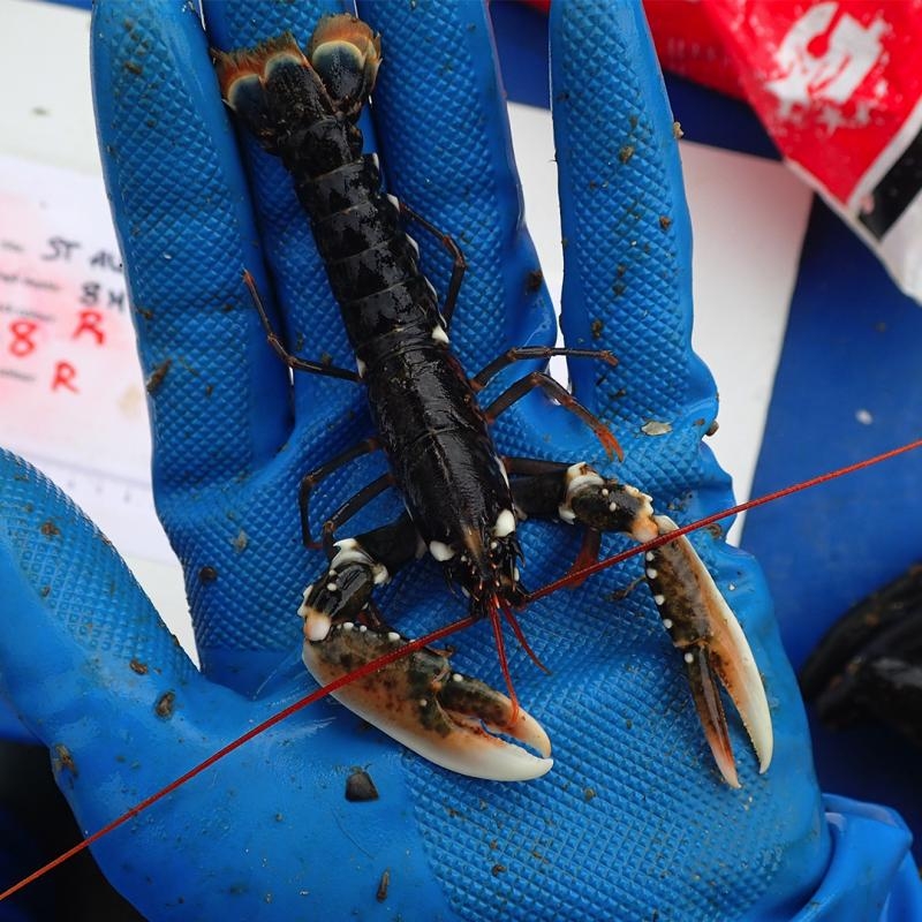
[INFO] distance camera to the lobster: 26.8 cm
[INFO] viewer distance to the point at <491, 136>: 27.5 cm
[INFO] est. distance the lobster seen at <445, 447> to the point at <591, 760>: 6.2 cm
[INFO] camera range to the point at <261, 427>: 28.2 cm
